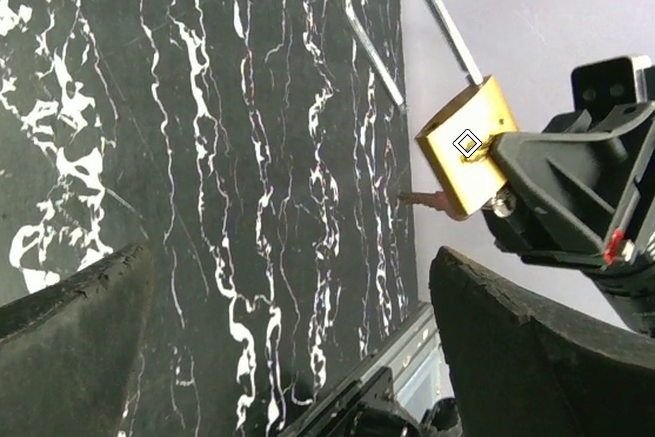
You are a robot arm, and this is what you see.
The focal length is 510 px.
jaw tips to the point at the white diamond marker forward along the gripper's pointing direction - 8.7 centimetres
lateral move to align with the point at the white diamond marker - right 8.1 centimetres
